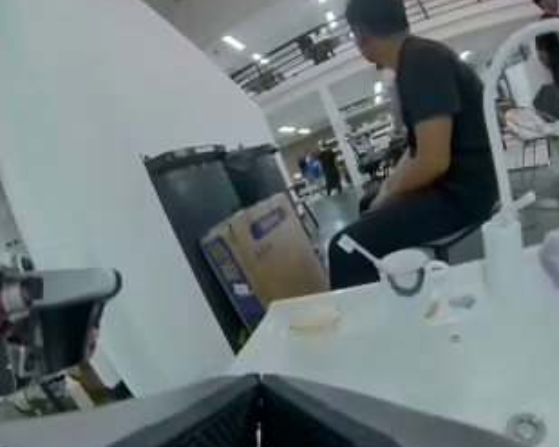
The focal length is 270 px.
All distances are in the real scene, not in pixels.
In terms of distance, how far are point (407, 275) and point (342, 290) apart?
0.180 m

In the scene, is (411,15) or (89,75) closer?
(89,75)

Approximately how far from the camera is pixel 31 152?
48.2 cm

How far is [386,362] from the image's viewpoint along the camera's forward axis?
340 mm

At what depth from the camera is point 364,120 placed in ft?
18.989

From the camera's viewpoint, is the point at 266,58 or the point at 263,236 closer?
the point at 263,236

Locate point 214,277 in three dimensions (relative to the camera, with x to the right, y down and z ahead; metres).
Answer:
(-0.253, 0.211, 1.026)

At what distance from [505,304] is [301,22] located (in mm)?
6617

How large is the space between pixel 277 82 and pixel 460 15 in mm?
4066

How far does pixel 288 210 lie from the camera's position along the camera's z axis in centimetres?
141.6

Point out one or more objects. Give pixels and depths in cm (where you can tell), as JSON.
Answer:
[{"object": "toothbrush", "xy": [362, 252]}, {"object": "cup", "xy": [413, 272], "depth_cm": 36.8}]

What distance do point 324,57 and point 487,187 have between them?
19.778 feet

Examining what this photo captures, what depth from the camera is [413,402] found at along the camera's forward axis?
262mm

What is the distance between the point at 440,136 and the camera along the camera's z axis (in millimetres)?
676

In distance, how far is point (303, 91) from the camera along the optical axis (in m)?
5.549

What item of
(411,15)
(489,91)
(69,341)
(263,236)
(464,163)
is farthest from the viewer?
(411,15)

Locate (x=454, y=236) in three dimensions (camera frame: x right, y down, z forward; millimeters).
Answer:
(539, 34, 764)

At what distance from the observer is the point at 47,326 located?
0.193 meters
